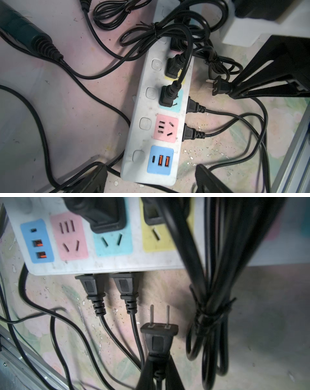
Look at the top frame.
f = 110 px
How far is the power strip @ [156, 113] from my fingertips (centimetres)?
About 6.7 centimetres
